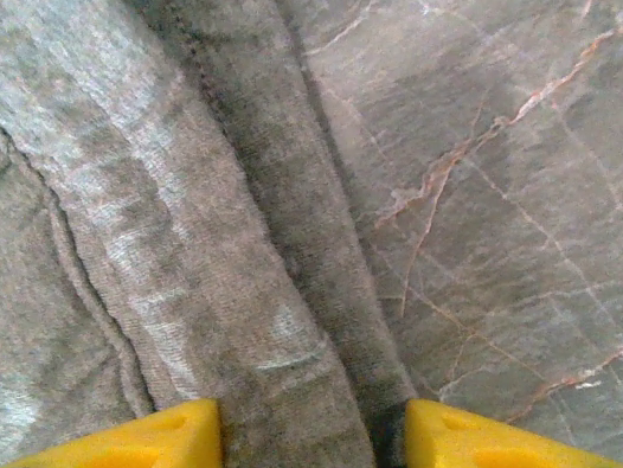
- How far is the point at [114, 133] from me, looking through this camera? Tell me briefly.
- 9.1 centimeters.
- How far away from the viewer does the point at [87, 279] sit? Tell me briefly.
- Roughly 10.1 centimeters from the viewpoint.
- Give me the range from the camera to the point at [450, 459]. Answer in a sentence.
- I'd estimate 6.6 centimeters.
